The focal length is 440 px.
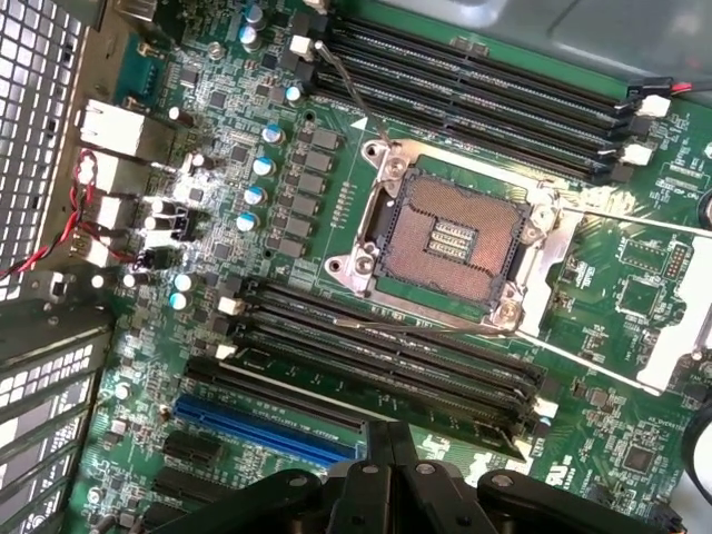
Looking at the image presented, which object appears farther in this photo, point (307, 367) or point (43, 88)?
point (307, 367)

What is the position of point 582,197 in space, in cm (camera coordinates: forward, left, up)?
(19.8, -10.3, 3.4)

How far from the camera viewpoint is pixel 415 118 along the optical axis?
197 mm

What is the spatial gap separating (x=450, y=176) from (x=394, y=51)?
0.199 ft

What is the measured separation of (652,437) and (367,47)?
22.7cm

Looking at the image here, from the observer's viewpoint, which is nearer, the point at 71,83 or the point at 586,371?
the point at 71,83

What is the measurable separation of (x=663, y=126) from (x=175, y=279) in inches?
9.32

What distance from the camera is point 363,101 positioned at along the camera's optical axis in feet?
0.646

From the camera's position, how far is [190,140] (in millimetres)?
205

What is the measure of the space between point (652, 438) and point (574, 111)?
15.9 cm

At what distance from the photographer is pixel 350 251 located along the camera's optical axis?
0.678ft

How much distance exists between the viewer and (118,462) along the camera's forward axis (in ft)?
0.731

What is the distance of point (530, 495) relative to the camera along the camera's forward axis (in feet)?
0.303

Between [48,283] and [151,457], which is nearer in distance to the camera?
[48,283]

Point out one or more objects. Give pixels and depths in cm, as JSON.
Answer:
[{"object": "open CPU socket", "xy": [455, 238], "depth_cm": 20.3}]

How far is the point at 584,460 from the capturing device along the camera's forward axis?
0.692 ft

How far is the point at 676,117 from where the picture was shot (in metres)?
0.193

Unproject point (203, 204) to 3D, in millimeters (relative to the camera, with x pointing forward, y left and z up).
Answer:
(208, 72, 32)
